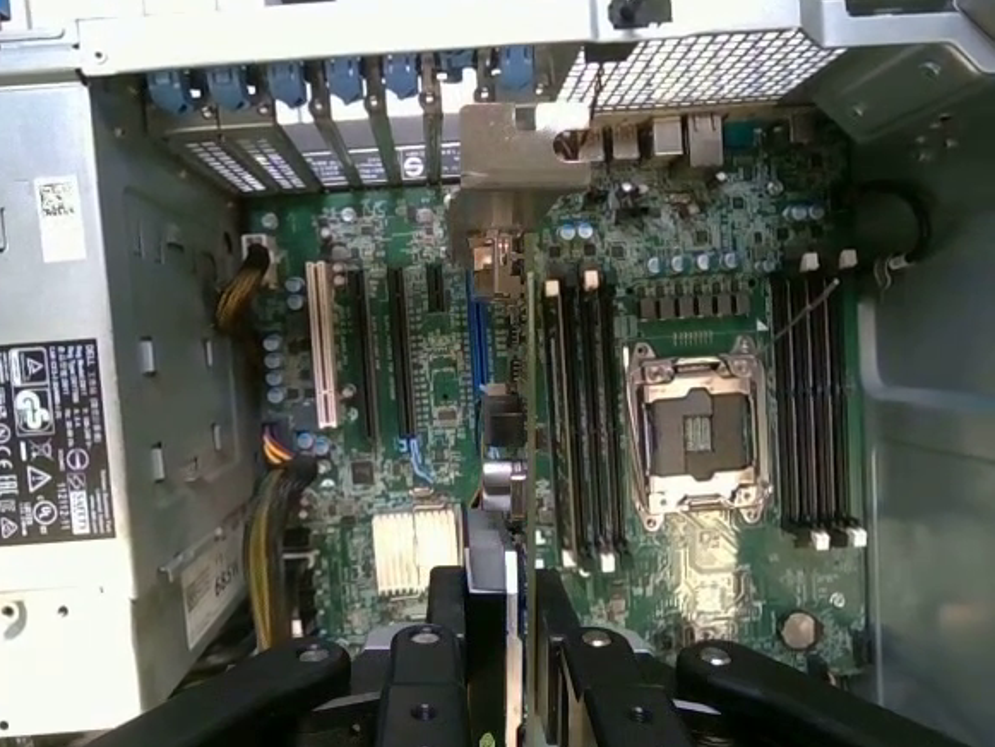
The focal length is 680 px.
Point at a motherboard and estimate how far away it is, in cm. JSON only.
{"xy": [692, 400], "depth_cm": 36.2}
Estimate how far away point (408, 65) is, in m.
0.23
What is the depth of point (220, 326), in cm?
30.4
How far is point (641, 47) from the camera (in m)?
0.22
